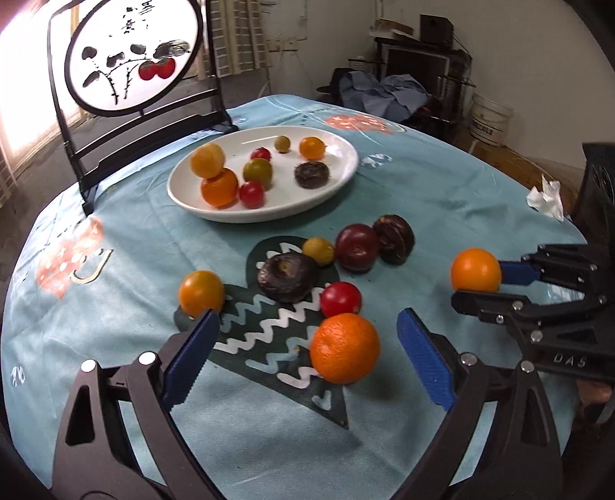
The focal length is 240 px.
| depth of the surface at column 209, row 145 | 0.22 m |
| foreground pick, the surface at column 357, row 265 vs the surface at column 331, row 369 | the surface at column 331, row 369 |
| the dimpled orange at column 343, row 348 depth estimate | 0.12 m |
